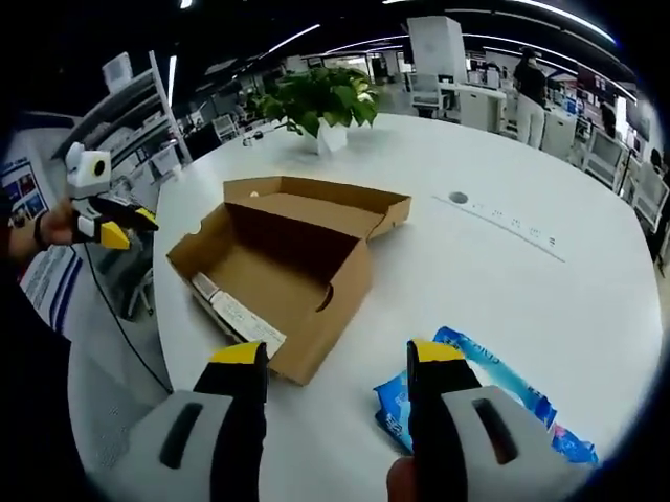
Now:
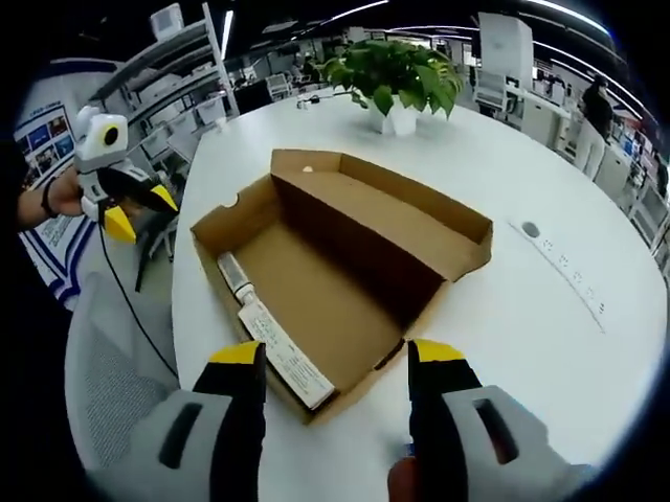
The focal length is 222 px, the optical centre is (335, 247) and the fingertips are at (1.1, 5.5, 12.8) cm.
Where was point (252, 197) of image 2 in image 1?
[212, 223]
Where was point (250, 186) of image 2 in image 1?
[210, 214]
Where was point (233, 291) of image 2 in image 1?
[208, 299]
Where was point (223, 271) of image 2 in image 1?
[198, 287]
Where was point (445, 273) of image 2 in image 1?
[359, 235]
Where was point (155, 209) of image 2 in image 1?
[139, 232]
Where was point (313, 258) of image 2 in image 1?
[267, 264]
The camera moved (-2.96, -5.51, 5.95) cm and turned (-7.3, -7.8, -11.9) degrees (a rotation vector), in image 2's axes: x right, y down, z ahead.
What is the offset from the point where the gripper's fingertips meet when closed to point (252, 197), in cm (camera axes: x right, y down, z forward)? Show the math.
Same point in image 1: (212, 223)
Lens distortion: too large to triangulate
Depth ≈ 31.5 cm
Right of the camera ≈ -12.7 cm
Down from the camera ≈ -7.7 cm
From the fingertips = (right, down, depth) − fingertips = (-12.7, -7.7, 31.5) − (1.1, 5.5, 12.8) = (-13.8, -13.2, 18.7) cm
Between the fingers? no
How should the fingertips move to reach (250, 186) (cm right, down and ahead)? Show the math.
Same point in image 1: (210, 214)
Lens distortion: too large to triangulate
Depth ≈ 30.5 cm
Right of the camera ≈ -12.7 cm
Down from the camera ≈ -9.2 cm
From the fingertips = (right, down, depth) − fingertips = (-12.7, -9.2, 30.5) − (1.1, 5.5, 12.8) = (-13.8, -14.7, 17.7) cm
Between the fingers? no
